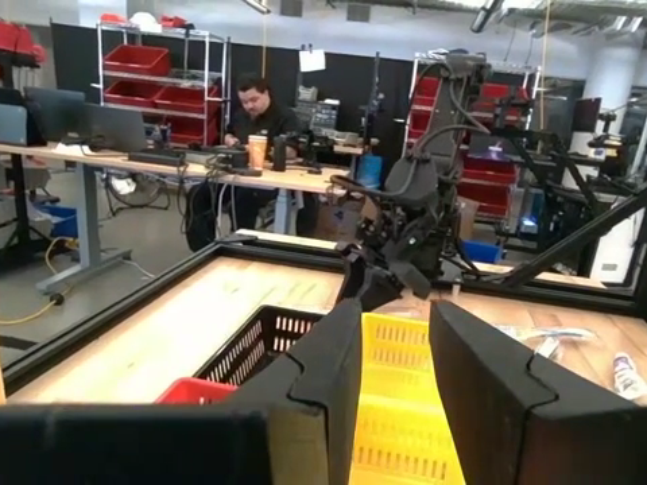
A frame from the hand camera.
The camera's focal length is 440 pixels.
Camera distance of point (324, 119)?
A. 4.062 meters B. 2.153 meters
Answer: A.
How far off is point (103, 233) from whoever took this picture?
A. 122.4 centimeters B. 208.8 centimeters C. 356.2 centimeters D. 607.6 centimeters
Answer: C.
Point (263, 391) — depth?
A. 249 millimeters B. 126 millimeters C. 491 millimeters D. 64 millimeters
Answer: D.
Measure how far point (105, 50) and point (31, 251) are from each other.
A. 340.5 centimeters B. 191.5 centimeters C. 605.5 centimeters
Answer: A.
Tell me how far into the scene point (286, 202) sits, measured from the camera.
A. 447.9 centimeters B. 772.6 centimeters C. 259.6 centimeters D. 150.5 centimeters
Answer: C.
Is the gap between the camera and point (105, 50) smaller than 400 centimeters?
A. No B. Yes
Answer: A.
